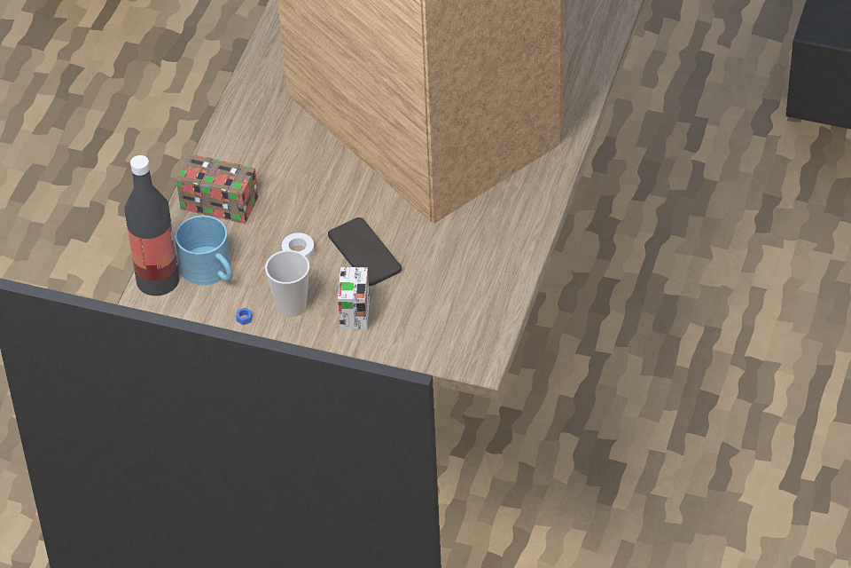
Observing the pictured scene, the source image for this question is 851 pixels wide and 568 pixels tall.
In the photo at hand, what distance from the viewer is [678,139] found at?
19.749 ft

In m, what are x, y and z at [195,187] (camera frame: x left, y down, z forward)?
(0.407, -0.170, 4.978)

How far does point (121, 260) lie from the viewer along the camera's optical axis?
230.04 inches

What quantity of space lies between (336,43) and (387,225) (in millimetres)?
336

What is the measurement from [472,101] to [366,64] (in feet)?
0.646

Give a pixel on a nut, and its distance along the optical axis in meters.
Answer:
[244, 312], 4.868 meters

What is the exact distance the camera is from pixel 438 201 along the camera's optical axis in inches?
195.41

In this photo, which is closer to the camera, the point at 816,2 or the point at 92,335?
the point at 92,335

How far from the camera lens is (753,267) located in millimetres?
5778

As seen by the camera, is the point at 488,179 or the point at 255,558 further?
the point at 488,179

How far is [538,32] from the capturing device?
15.926ft

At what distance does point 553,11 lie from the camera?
190.84 inches

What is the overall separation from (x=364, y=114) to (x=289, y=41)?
220mm

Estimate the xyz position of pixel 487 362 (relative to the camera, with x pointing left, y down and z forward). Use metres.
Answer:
(-0.105, 0.134, 4.787)

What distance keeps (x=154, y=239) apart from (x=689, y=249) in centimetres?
143.2

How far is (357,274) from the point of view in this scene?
481.6cm

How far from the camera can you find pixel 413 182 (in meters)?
4.971

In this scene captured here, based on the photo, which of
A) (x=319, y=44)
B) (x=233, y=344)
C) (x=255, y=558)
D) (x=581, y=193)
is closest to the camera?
(x=233, y=344)
